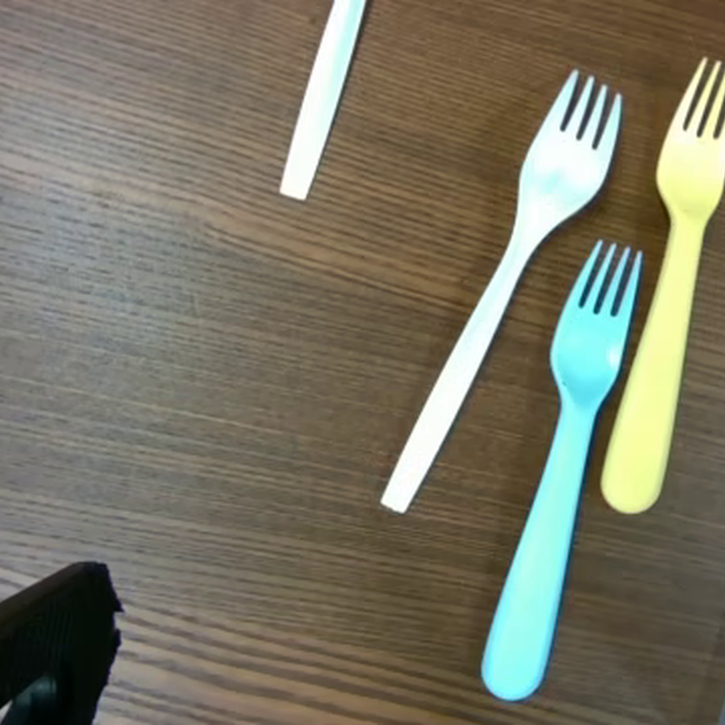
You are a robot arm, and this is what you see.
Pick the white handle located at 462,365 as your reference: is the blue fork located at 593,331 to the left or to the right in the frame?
right
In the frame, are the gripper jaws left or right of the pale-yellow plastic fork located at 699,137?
left
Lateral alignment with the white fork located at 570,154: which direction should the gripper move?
right
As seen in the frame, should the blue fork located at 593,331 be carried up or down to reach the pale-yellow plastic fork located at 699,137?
up
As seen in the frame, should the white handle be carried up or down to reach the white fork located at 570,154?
up
